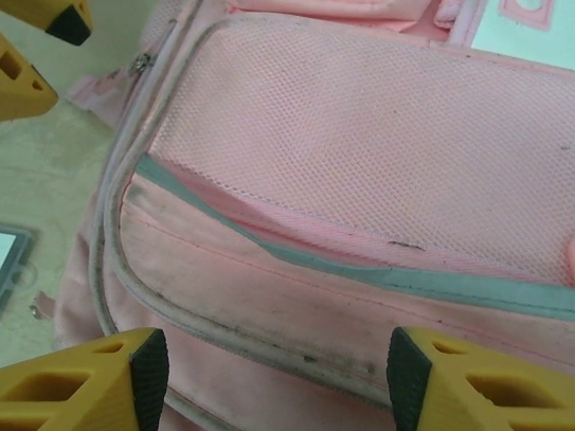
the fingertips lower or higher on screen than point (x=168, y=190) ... lower
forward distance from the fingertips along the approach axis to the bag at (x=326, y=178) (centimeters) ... 8
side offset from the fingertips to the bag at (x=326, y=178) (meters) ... 0.02 right
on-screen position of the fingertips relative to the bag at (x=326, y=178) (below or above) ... below
